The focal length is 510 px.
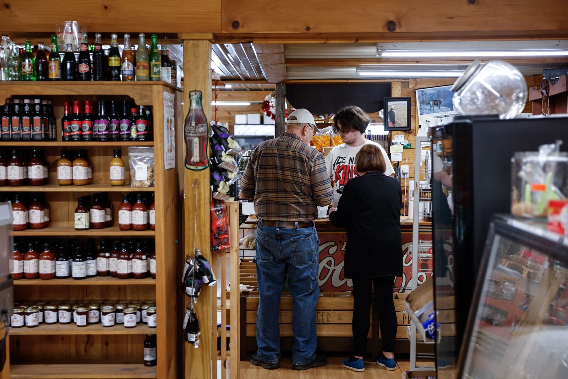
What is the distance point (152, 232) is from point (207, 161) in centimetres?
53

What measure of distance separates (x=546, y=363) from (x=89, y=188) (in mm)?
2436

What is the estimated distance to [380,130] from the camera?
8.14m

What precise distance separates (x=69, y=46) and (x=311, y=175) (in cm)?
171

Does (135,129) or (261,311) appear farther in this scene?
(261,311)

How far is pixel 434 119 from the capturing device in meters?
7.44

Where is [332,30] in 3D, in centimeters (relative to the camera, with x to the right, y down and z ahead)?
(28, -93, 295)

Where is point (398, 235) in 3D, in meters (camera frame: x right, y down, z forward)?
(0.82, 0.33, 3.64)

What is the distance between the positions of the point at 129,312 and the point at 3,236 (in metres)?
1.32

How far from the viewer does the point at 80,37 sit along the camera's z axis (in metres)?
2.94

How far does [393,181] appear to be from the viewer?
3611mm

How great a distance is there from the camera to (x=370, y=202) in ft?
11.7

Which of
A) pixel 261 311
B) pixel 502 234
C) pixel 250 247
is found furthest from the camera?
pixel 250 247

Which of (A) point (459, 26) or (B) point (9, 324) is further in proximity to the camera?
(A) point (459, 26)

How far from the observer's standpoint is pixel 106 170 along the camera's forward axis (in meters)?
3.25

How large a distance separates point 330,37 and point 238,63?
3.59 metres

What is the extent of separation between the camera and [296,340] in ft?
12.5

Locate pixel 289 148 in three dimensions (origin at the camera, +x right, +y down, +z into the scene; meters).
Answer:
(0.04, -0.29, 3.53)

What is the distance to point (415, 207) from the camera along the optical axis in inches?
125

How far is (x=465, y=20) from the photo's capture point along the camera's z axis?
292 cm

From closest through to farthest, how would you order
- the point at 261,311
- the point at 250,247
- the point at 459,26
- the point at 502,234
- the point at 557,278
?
the point at 502,234 → the point at 557,278 → the point at 459,26 → the point at 261,311 → the point at 250,247

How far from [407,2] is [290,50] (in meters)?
2.42
